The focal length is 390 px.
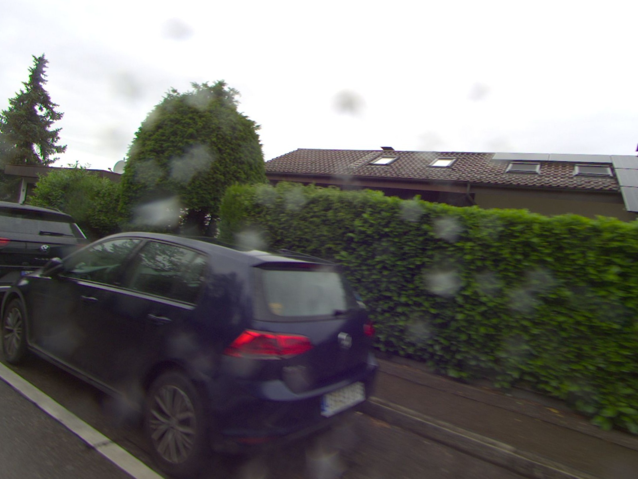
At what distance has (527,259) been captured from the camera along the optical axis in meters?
4.26

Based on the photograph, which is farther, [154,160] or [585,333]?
[154,160]

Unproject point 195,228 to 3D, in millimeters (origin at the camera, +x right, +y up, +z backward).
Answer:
(-2940, 257, -9675)

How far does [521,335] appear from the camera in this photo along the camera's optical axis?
13.7 ft

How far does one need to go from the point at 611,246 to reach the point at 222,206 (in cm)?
677

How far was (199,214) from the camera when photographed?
31.8 feet

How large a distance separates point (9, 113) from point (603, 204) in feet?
79.7

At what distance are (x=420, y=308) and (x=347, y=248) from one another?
1.38m

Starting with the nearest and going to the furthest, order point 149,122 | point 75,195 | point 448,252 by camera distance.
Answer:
1. point 448,252
2. point 149,122
3. point 75,195

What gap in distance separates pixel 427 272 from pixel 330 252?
1525 millimetres

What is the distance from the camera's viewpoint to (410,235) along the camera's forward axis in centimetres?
510

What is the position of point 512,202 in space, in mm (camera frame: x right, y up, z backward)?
(6255, 1154, -12343)

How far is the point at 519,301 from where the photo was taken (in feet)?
13.9

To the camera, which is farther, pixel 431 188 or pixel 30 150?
pixel 30 150

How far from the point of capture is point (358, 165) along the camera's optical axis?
1560cm

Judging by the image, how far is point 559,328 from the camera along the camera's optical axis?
4.04 meters

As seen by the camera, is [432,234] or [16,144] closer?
[432,234]

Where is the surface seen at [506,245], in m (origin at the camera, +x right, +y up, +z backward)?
(2.14, -0.06, -4.37)

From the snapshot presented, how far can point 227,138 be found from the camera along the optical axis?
8.80m

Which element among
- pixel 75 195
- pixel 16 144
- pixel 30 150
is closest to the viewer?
pixel 75 195

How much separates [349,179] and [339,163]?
1.89 m

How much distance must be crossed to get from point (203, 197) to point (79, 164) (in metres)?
5.21

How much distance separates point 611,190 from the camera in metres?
10.1
